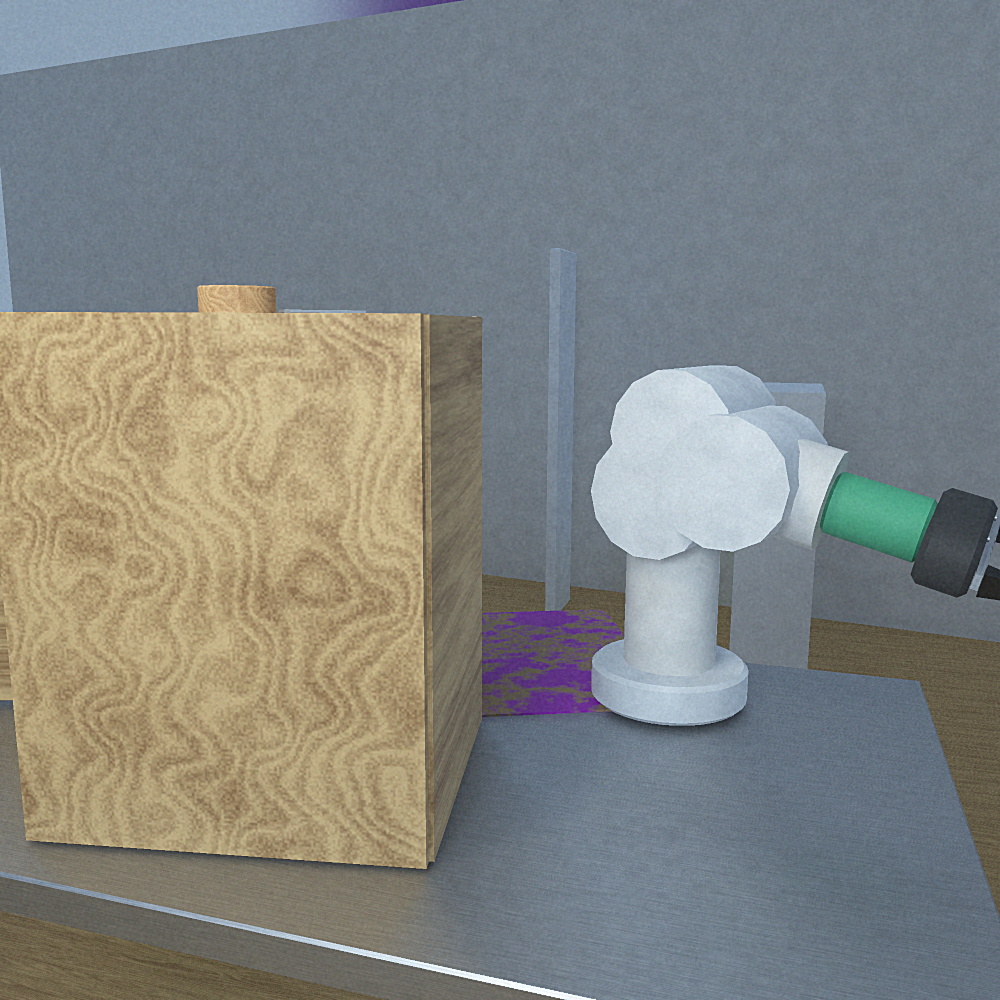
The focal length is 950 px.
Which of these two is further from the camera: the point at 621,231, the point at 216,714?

the point at 621,231

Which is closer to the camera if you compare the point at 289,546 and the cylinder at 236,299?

the point at 289,546

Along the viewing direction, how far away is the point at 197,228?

4.833m

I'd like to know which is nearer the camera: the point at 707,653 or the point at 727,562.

the point at 707,653

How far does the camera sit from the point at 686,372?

0.758m

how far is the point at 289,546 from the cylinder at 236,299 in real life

0.199m

